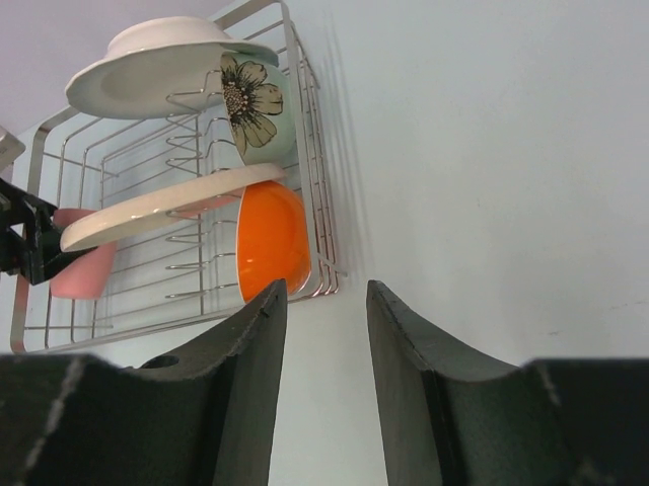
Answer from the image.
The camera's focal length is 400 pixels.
[request] Relative to the gripper, how far over to the left or right is the orange bowl at (271,228)? (in mm) Format: JSON Count left as positive.
[reply] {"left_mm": 43}
[request] Relative to the gripper, how far over to the left or right is the flowered bowl at (256,86)? (in mm) Format: JSON Use signs: + is left.
[reply] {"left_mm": 62}
[request] Relative to the gripper, how far over to the left or right is the cream plate at (160,208)? (in mm) Format: JSON Use signs: + is left.
[reply] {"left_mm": 113}
[request] What is the depth gap between the gripper fingertips and the cream plate at (160,208), along the approach direction only? (in mm) Format: JSON
[reply] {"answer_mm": 108}
[request] Along the direction of approach, how far does the orange bowl at (271,228) lie ahead of the tips? (in mm) Format: JSON
[reply] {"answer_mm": 120}
